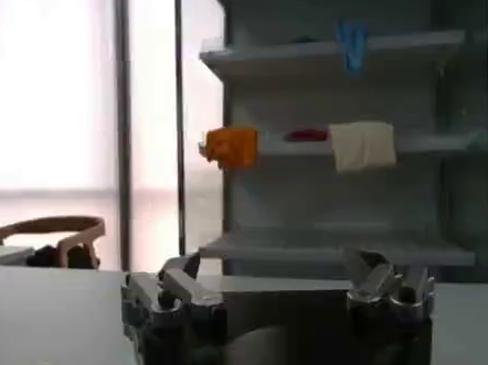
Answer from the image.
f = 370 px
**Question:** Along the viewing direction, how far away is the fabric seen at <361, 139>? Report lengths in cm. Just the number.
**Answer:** 118.5

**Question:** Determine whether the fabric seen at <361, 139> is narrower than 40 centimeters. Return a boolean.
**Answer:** True

